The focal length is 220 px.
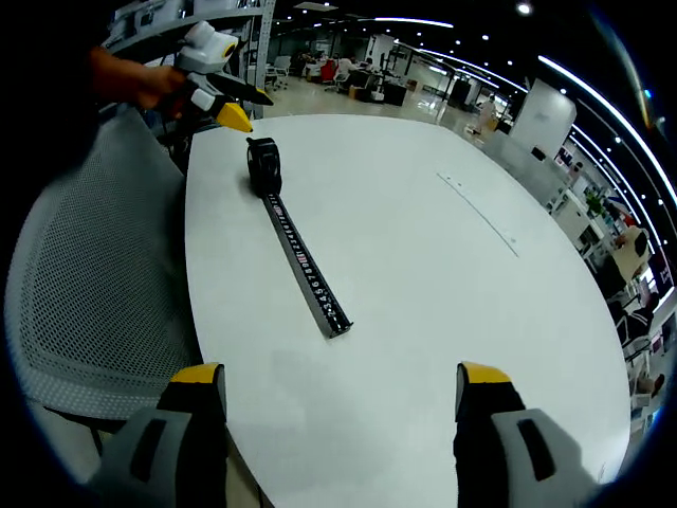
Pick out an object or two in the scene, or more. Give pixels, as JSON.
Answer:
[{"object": "grey mesh chair", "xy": [84, 308]}]

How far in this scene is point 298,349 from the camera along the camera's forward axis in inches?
8.62

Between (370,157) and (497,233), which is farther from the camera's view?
(370,157)

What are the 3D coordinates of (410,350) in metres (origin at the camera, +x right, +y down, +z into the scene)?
(0.081, 0.104, 0.237)

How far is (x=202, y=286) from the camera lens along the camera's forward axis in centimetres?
23.8

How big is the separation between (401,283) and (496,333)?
0.176 metres

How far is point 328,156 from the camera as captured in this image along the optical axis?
469mm

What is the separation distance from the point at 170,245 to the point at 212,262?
9.5cm

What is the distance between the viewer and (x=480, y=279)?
325mm

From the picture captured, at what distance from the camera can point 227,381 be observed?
0.597ft

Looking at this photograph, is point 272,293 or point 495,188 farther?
point 495,188

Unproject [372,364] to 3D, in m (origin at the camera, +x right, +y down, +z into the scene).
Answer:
(0.034, 0.111, 0.222)

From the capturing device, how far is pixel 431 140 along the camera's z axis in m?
0.715

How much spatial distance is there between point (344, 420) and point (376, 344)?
92 mm

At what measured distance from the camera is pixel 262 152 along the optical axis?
0.992ft

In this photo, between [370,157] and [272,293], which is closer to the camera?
[272,293]

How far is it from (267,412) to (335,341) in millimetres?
107

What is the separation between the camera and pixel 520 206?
568mm
